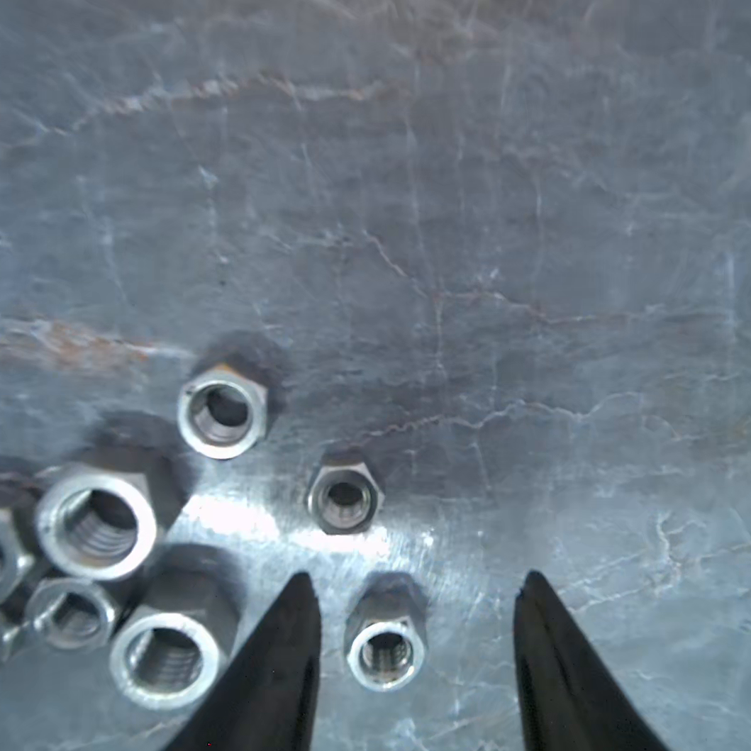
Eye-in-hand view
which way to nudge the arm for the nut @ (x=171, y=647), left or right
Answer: I'm going with left.
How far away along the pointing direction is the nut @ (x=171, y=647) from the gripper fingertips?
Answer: That'd be 0.3 in.
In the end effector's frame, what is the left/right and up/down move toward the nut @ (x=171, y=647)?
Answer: You'd move 2.3 in to the left and 1.0 in down.
